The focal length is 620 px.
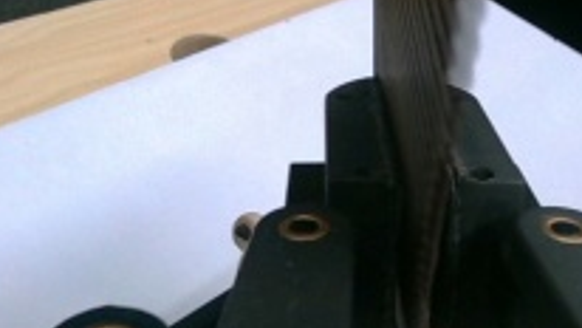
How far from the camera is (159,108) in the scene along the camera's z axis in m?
0.32

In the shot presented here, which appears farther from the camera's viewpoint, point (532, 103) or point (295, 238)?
point (532, 103)

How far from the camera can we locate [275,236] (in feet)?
0.24

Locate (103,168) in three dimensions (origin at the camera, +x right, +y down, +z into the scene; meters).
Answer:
(-0.084, 0.001, 0.286)

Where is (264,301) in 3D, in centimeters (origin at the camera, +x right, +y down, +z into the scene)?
(-0.3, 1.4, 6.4)

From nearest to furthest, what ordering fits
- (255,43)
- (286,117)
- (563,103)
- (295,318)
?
(295,318) < (286,117) < (255,43) < (563,103)

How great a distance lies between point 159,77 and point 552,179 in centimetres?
23.3

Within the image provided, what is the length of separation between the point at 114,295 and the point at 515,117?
0.27 metres

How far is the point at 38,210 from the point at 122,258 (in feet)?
0.14

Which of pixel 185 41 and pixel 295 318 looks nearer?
pixel 295 318

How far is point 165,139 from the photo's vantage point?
12.07 inches

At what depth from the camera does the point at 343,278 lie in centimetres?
6.6

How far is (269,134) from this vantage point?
1.075 ft

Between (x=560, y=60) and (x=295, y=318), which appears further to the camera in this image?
(x=560, y=60)

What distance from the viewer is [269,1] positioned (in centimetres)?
45.7

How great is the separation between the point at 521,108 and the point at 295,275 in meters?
0.37

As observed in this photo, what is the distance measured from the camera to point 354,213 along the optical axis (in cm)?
8.3

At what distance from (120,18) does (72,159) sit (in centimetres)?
15.0

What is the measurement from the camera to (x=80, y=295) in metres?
0.24

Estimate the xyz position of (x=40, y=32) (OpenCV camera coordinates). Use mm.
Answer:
(-149, -79, 374)

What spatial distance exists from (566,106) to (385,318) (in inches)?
14.99

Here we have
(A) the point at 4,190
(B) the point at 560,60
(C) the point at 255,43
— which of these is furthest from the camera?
(B) the point at 560,60

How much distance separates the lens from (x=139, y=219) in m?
0.27
